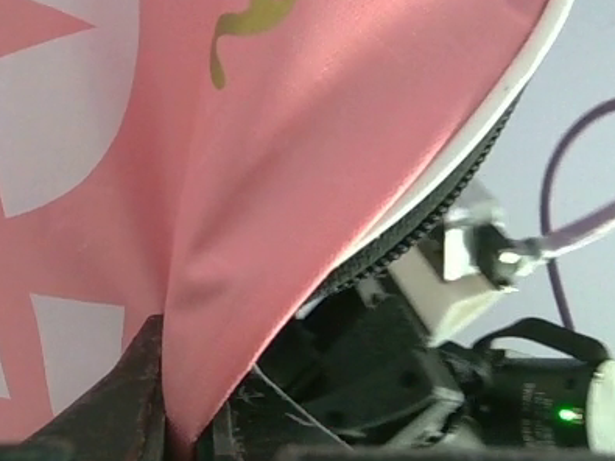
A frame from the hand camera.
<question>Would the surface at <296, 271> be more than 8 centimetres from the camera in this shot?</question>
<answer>Yes.</answer>
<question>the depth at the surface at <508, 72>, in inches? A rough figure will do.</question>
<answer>4 inches.</answer>
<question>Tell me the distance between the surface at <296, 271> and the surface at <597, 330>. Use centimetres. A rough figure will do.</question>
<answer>78 centimetres.</answer>
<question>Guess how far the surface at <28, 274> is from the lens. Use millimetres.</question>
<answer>181 millimetres.</answer>
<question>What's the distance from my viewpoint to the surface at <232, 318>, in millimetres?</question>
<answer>104 millimetres.</answer>
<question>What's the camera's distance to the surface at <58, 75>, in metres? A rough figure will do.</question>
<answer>0.18 metres.</answer>
